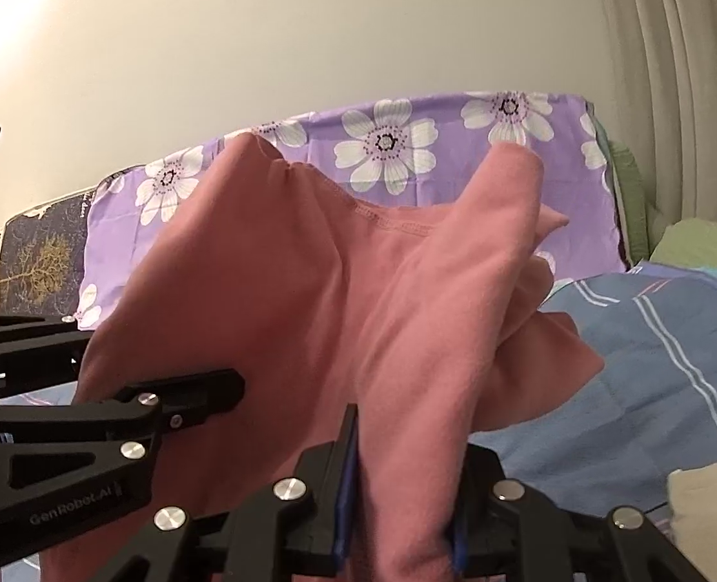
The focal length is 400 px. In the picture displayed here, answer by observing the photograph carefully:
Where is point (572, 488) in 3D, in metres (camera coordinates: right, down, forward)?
(0.198, 0.184, 0.298)

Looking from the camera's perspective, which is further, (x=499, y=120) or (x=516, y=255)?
(x=499, y=120)

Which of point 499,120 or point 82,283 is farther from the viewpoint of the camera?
point 82,283

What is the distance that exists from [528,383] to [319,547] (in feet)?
0.272

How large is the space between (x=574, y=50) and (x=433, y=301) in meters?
1.280

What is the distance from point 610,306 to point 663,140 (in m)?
0.785

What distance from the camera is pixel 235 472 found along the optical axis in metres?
0.149

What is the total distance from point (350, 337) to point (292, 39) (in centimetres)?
111.5

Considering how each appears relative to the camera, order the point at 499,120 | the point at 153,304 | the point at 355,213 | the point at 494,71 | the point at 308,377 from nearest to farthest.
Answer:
the point at 153,304, the point at 308,377, the point at 355,213, the point at 499,120, the point at 494,71

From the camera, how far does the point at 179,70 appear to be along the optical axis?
100.3 centimetres

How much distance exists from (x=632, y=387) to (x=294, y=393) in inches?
15.37

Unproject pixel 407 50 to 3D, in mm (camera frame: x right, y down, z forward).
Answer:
(121, -679, 965)

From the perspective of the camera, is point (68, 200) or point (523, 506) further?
point (68, 200)

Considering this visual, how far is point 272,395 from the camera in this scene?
6.41 inches

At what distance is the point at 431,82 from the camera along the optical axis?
0.983 meters

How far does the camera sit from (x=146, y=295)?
139mm

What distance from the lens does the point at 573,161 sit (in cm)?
82.5

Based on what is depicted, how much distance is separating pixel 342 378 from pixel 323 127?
0.888 meters

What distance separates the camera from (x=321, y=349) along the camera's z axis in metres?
0.170

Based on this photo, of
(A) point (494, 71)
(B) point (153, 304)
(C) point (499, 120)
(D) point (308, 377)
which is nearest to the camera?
(B) point (153, 304)

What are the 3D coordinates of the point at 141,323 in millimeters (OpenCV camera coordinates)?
(-84, 11, 137)

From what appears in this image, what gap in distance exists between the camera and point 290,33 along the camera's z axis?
968mm

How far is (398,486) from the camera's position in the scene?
0.269 ft
